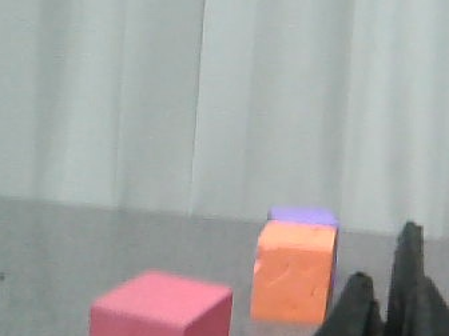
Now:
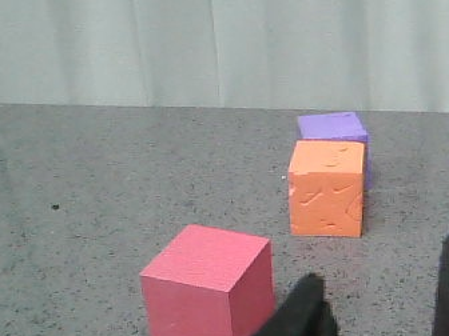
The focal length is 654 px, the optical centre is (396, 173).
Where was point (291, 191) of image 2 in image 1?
[257, 267]
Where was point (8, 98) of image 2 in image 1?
out of view
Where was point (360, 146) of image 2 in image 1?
[331, 229]
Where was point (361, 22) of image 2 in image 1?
[339, 140]
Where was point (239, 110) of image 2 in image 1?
[207, 216]
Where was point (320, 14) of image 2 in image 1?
[300, 129]
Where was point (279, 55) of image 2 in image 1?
[256, 165]
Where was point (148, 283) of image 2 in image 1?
[98, 315]
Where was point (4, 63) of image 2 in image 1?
out of view
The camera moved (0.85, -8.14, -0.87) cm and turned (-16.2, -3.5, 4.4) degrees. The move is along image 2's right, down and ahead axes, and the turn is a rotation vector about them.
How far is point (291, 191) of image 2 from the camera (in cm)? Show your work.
In image 1: (257, 267)
Lens distortion: small
Corrected for the turn = (257, 267) rotated by (16.2, 3.5, -4.4) degrees = (299, 90)
Disparity in y = 90 - 191 = -101 px
Pixels from centre = 90 - 173 = -83 px
Depth = (focal length * move down - pixels from centre * move ahead) / disparity = (654 * (-8.14) - (-83) * (-0.87)) / (-101) = (-5323.56 - 72.21) / (-101) = -5395.77 / (-101) = 53.4 cm
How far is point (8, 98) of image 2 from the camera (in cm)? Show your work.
In image 1: out of view, so can't triangulate
Depth ~ 81.9 cm
